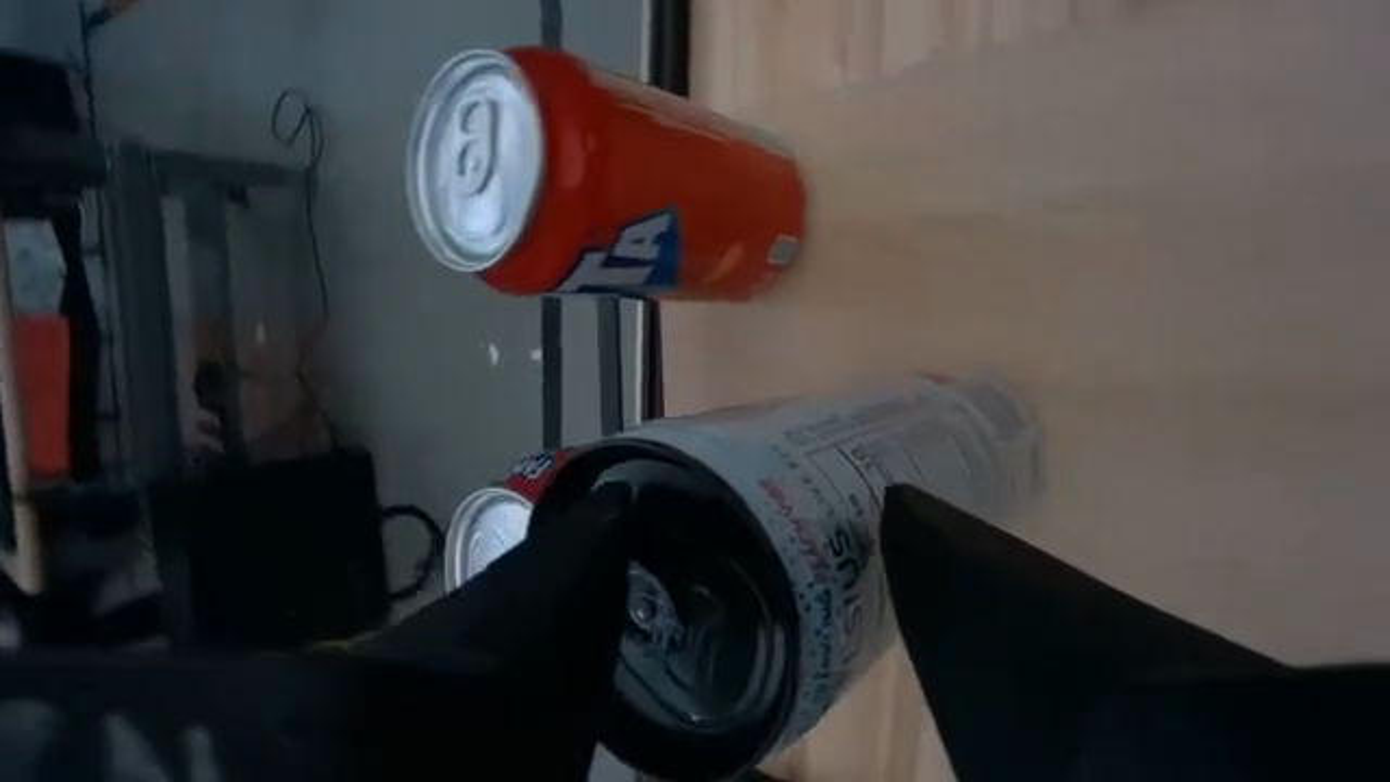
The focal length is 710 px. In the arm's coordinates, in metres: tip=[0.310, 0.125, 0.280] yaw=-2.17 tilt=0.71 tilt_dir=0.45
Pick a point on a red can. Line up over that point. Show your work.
Red can: pixel (620, 207)
Where the gripper would land: (764, 519)
Gap right in the picture ~ -0.065 m
Gap up in the picture ~ 0.066 m
Picture right, in the arm's axes = (cos(yaw), sin(yaw)) = (cos(-2.17), sin(-2.17)) = (-0.564, -0.826)
Picture up, in the arm's axes = (-sin(yaw), cos(yaw)) = (0.826, -0.564)
Move = gap right * picture right + gap up * picture up = -0.065 * (-0.564, -0.826) + 0.066 * (0.826, -0.564) = (0.091, 0.016) m
Goal = tip + move = (0.310, 0.125) + (0.091, 0.016) = (0.401, 0.141) m
Distance to move = sqrt(0.091**2 + 0.016**2) = 0.092 m
Lined up before moving (within 0.02 m)? 0.092 >= 0.02, so no
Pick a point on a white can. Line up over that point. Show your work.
White can: pixel (869, 465)
Where the gripper would land: (764, 519)
Gap right in the picture ~ 0.003 m
Gap up in the picture ~ 0.004 m
Picture right, in the arm's axes = (cos(yaw), sin(yaw)) = (cos(-2.17), sin(-2.17)) = (-0.564, -0.826)
Picture up, in the arm's axes = (-sin(yaw), cos(yaw)) = (0.826, -0.564)
Move = gap right * picture right + gap up * picture up = 0.003 * (-0.564, -0.826) + 0.004 * (0.826, -0.564) = (0.002, -0.005) m
Goal = tip + move = (0.310, 0.125) + (0.002, -0.005) = (0.312, 0.120) m
Distance to move = sqrt(0.002**2 + (-0.005)**2) = 0.005 m
Lined up before moving (within 0.02 m)? 0.005 < 0.02, so yes
